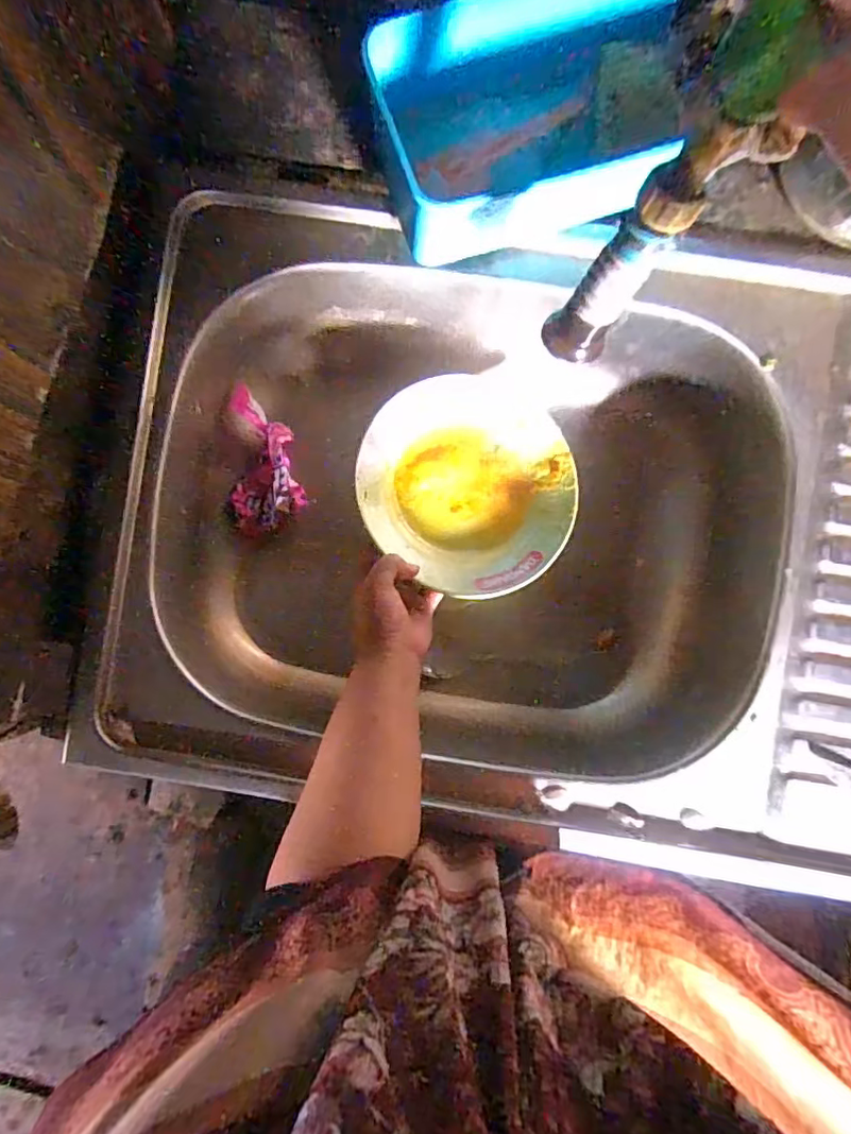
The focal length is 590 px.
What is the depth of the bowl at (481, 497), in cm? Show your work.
Endpoints: (468, 374), (468, 601)
Physical size ≈ 21.0 cm
Apparent size = 601 - 374 = 227 px
Depth = focal length * physical size / apparent size = 590 * 21.0 / 227 = 54.6 cm
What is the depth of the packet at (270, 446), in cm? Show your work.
Endpoints: (246, 386), (247, 535)
Physical size ≈ 15.4 cm
Apparent size = sqrt((247 - 246)^2 + (535 - 386)^2) = 149 px
Depth = focal length * physical size / apparent size = 590 * 15.4 / 149 = 61.0 cm
